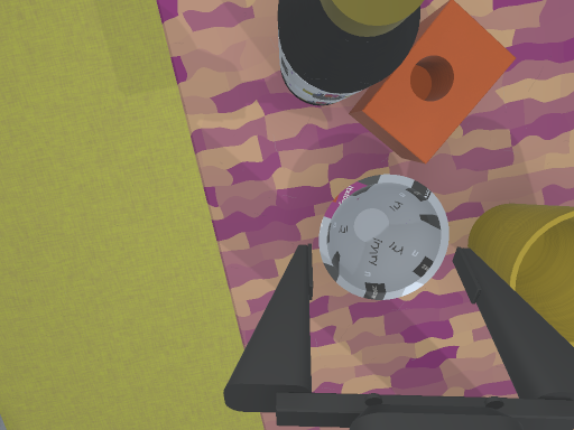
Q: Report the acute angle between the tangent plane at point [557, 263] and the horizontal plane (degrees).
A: 81 degrees
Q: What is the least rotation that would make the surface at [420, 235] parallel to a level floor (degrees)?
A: 57 degrees
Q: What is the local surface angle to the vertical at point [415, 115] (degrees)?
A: 90 degrees
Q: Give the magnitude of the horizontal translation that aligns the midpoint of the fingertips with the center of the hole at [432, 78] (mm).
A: 89 mm
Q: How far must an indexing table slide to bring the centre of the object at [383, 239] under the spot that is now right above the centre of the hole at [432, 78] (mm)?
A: 95 mm
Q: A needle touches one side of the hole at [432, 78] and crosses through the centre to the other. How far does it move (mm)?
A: 24 mm
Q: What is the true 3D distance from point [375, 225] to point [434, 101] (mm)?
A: 95 mm
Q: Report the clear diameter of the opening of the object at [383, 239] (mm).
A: 71 mm
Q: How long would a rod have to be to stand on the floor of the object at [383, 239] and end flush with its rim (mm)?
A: 35 mm
